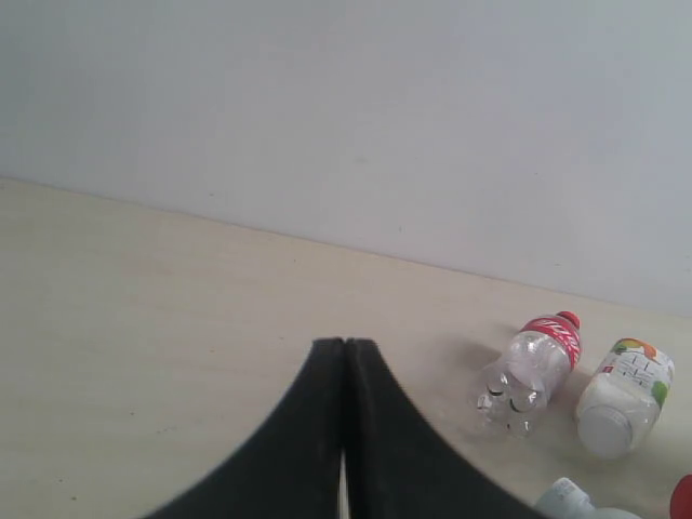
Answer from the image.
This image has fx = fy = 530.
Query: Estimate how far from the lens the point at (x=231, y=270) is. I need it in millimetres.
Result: 590mm
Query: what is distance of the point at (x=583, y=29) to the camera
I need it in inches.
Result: 24.4in
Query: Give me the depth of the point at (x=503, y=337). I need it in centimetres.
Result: 61.8cm
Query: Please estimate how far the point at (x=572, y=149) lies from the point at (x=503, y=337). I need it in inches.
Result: 10.3in
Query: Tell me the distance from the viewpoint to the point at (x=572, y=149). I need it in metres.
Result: 0.688m
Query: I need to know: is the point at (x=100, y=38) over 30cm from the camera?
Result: yes
